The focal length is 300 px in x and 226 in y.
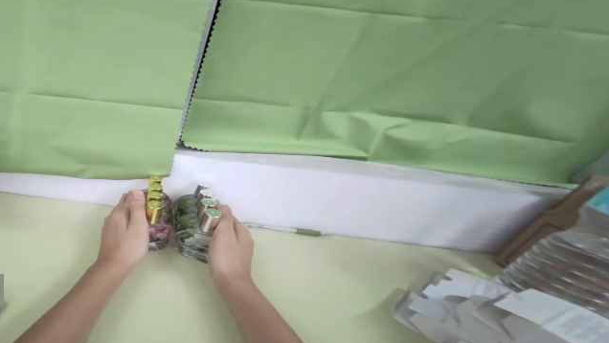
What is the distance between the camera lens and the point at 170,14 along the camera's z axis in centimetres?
33.4

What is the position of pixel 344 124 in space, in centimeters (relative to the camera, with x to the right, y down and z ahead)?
(6.3, -10.6, 62.4)

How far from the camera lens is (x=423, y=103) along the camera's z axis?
0.647 meters

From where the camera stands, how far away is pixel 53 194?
38.0cm

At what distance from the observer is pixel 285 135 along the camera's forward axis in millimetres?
593

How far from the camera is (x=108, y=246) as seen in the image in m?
0.309

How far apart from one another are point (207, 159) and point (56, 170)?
0.238m

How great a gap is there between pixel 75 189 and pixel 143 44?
30.9cm

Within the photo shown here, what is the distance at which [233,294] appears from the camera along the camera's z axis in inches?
13.57

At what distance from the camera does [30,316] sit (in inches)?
9.15

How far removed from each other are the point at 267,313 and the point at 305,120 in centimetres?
39.5

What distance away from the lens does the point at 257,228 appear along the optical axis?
550 millimetres

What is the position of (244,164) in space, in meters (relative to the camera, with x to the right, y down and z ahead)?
(-0.077, -0.012, 0.481)

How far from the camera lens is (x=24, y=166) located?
1.076ft

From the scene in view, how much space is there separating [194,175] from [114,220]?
0.524 feet

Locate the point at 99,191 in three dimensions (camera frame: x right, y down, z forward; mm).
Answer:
(-290, 51, 406)
